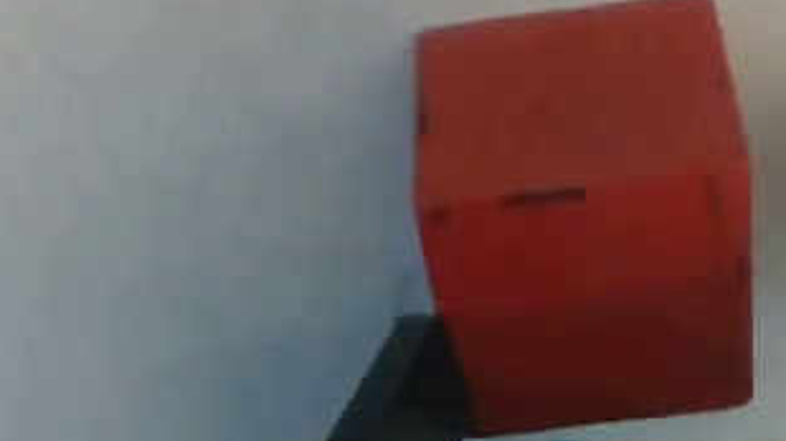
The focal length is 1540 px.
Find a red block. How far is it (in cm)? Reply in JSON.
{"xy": [586, 211], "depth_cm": 21.3}
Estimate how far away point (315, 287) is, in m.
0.295
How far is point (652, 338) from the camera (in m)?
0.228
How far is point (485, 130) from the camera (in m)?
0.227
